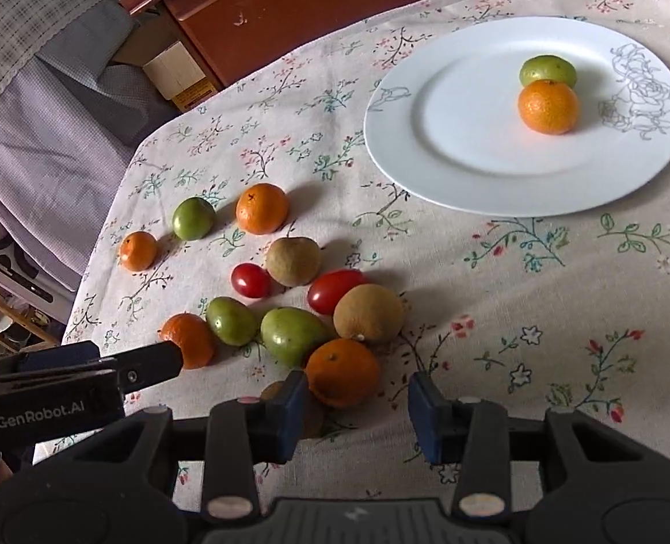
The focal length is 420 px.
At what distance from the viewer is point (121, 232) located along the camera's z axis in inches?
14.79

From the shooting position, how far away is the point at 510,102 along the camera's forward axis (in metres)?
0.24

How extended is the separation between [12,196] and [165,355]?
1.937 feet

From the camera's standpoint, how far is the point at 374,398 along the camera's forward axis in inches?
6.99

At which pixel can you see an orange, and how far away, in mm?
(342,372), 167 mm

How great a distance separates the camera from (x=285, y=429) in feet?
0.32

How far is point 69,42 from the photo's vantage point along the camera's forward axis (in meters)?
0.47

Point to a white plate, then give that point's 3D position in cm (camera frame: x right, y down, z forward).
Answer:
(476, 148), at (8.0, -7.1, 22.8)

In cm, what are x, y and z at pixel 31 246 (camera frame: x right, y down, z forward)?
(-56.3, -5.0, 64.6)

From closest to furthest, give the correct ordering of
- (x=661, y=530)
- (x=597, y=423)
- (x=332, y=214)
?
(x=661, y=530), (x=597, y=423), (x=332, y=214)

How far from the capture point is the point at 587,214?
7.05 inches

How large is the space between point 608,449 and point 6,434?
0.17m

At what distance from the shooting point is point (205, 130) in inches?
16.42

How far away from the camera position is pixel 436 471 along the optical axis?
14.8 centimetres

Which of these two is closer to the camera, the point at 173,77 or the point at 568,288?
the point at 568,288

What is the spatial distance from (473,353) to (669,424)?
8.8 centimetres

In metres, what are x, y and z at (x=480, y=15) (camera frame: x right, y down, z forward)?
(0.128, -0.232, 0.320)

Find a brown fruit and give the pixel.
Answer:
(275, 395)

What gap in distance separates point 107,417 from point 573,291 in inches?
7.54

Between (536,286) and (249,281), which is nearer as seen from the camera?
(536,286)
